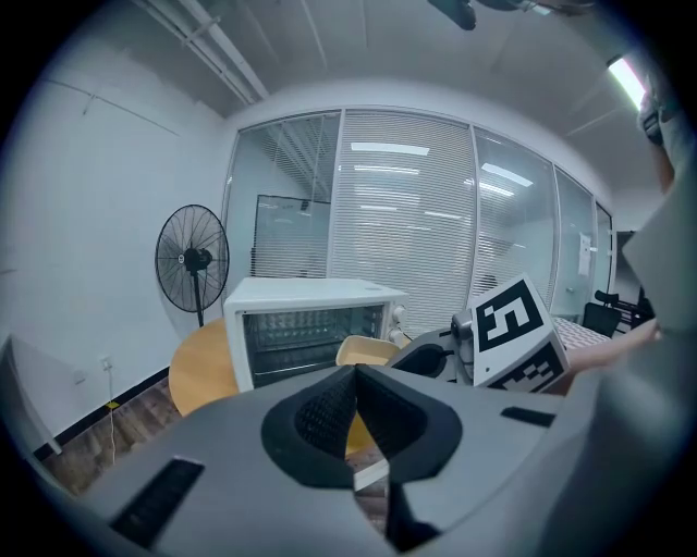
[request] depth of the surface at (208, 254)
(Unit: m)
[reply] 1.037 metres
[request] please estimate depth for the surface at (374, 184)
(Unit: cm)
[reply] 108.3 centimetres
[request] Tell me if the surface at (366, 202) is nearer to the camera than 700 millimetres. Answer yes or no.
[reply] no
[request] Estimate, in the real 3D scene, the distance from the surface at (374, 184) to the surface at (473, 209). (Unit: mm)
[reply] 766 millimetres
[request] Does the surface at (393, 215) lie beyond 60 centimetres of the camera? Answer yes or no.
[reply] yes
